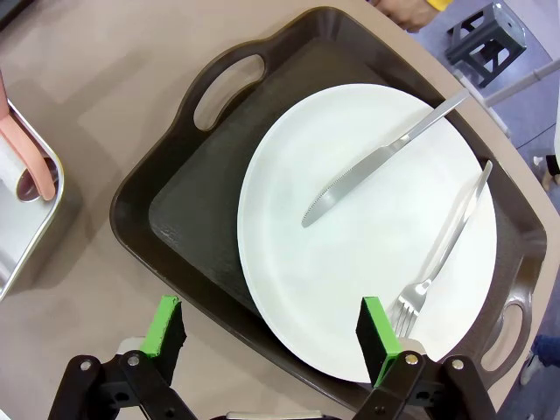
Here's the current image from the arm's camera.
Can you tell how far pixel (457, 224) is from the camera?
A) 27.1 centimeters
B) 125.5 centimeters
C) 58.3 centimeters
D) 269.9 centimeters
A

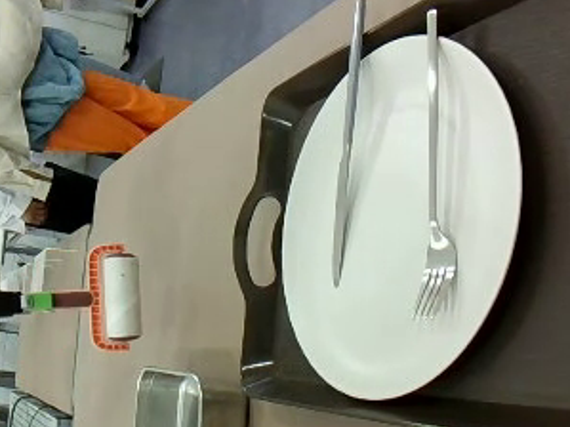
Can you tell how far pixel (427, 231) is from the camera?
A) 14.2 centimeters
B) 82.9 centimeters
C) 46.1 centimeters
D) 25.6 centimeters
C

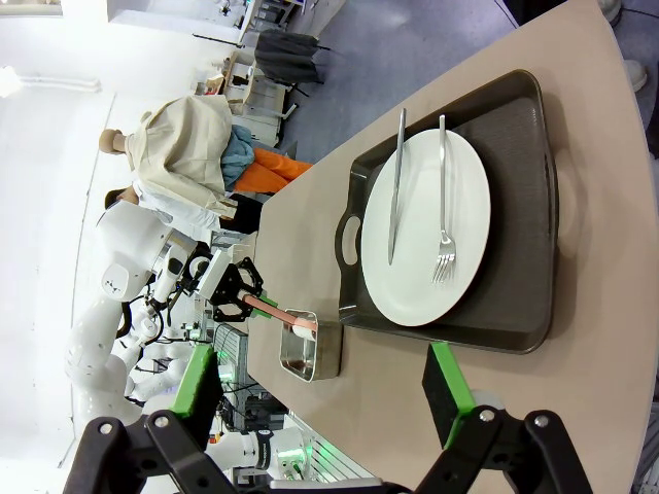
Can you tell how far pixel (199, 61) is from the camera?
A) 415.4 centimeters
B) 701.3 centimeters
A

